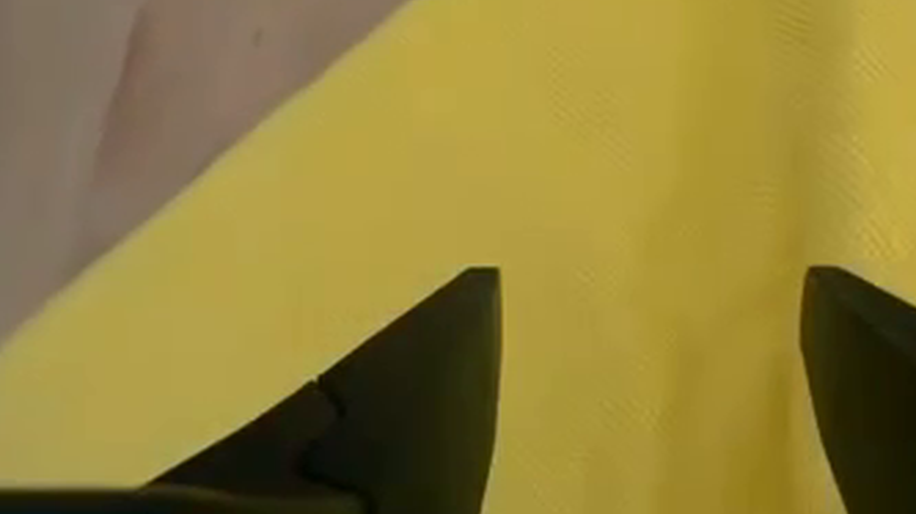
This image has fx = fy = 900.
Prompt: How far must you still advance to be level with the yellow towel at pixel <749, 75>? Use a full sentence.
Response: Projected onto the approach axis, the distance from the fingertips to the yellow towel at pixel <749, 75> comes to 9.8cm.

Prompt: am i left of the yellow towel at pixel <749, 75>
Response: Yes

